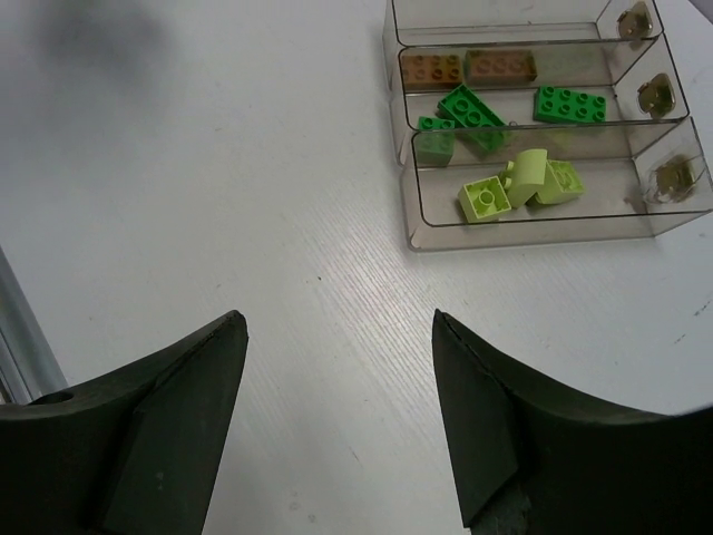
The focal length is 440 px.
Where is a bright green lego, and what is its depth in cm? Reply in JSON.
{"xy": [484, 200], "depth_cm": 37.5}
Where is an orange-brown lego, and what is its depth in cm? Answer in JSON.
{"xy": [488, 67], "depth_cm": 40.0}
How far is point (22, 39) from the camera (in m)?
0.409
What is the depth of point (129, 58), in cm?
40.9
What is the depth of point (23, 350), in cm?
33.5
